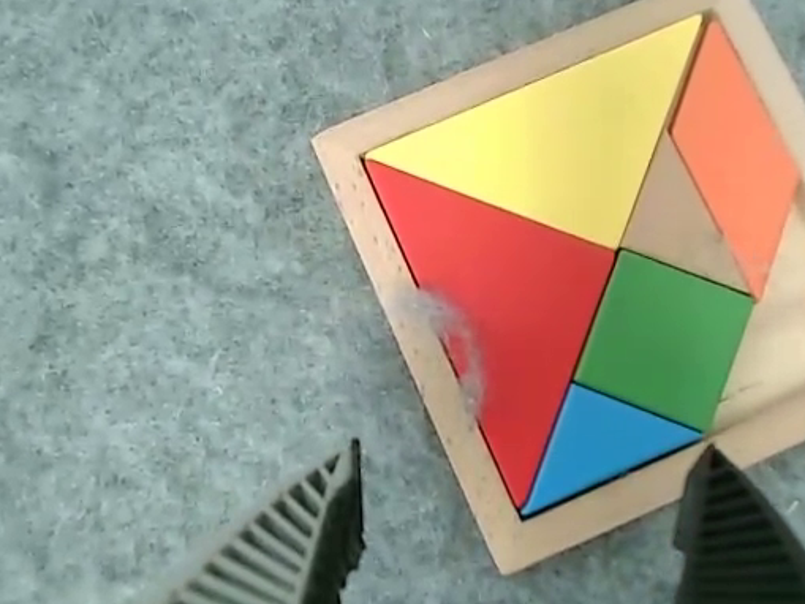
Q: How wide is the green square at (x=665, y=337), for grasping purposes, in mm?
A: 34 mm
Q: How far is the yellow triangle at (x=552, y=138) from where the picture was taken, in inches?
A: 7.2 in
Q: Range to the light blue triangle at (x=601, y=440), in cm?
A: 17.4 cm
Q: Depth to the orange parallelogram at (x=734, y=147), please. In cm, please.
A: 18.4 cm
